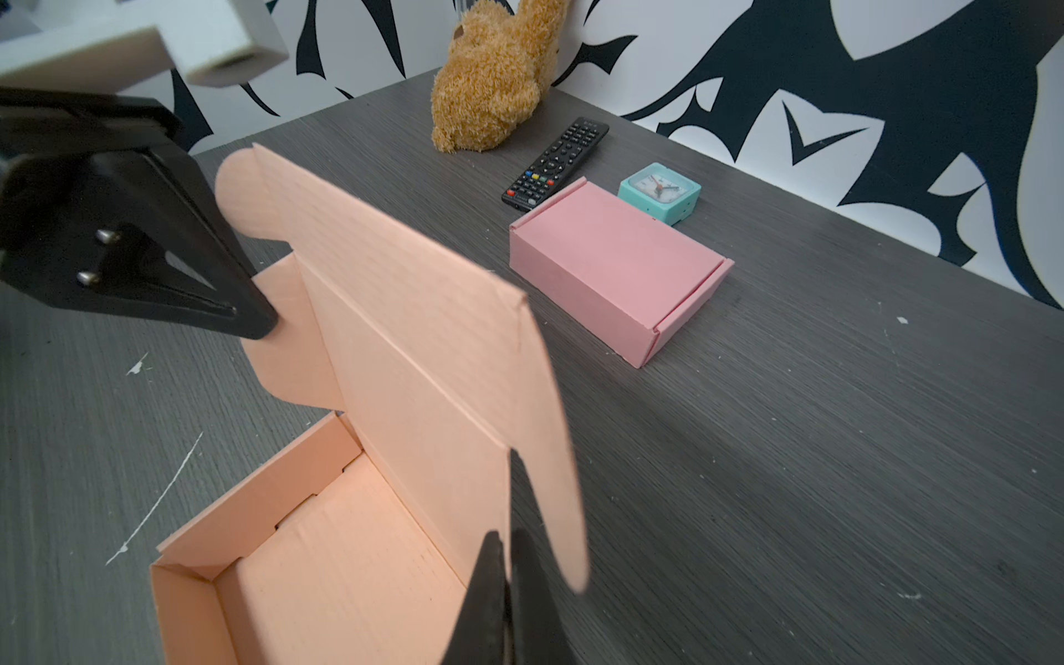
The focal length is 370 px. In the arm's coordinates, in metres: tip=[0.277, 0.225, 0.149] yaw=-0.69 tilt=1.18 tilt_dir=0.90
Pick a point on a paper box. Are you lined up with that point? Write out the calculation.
Paper box: pixel (323, 564)
Going straight down, the gripper lands at: (513, 616)
Offset right in the picture ≈ -0.108 m
Offset up in the picture ≈ 0.025 m
Picture right, in the arm's axes = (cos(yaw), sin(yaw)) = (cos(-0.69), sin(-0.69)) = (0.771, -0.637)
Picture up, in the arm's axes = (-sin(yaw), cos(yaw)) = (0.637, 0.771)
Move = offset right × picture right + offset up × picture up = -0.108 × (0.771, -0.637) + 0.025 × (0.637, 0.771) = (-0.067, 0.088) m
Target = tip + move = (0.277, 0.225) + (-0.067, 0.088) = (0.210, 0.313) m
Length of the move = √((-0.067)² + 0.088²) = 0.111 m
Lined up (within 0.02 m)? 0.111 ≥ 0.02, so no
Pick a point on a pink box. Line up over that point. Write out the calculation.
Pink box: pixel (626, 273)
Going straight down, the gripper lands at: (513, 616)
Offset right in the picture ≈ 0.092 m
Offset up in the picture ≈ 0.199 m
Picture right, in the arm's axes = (cos(yaw), sin(yaw)) = (cos(-0.69), sin(-0.69)) = (0.771, -0.637)
Picture up, in the arm's axes = (-sin(yaw), cos(yaw)) = (0.637, 0.771)
Move = offset right × picture right + offset up × picture up = 0.092 × (0.771, -0.637) + 0.199 × (0.637, 0.771) = (0.198, 0.095) m
Target = tip + move = (0.277, 0.225) + (0.198, 0.095) = (0.475, 0.320) m
Length of the move = √(0.198² + 0.095²) = 0.220 m
Lined up before moving (within 0.02 m)? 0.220 ≥ 0.02, so no
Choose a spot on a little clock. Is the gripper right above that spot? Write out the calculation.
Little clock: pixel (655, 190)
Going straight down, the gripper lands at: (513, 616)
Offset right in the picture ≈ 0.151 m
Offset up in the picture ≈ 0.327 m
Picture right, in the arm's axes = (cos(yaw), sin(yaw)) = (cos(-0.69), sin(-0.69)) = (0.771, -0.637)
Picture up, in the arm's axes = (-sin(yaw), cos(yaw)) = (0.637, 0.771)
Move = offset right × picture right + offset up × picture up = 0.151 × (0.771, -0.637) + 0.327 × (0.637, 0.771) = (0.325, 0.156) m
Target = tip + move = (0.277, 0.225) + (0.325, 0.156) = (0.602, 0.381) m
Length of the move = √(0.325² + 0.156²) = 0.361 m
Lined up (within 0.02 m)? 0.361 ≥ 0.02, so no
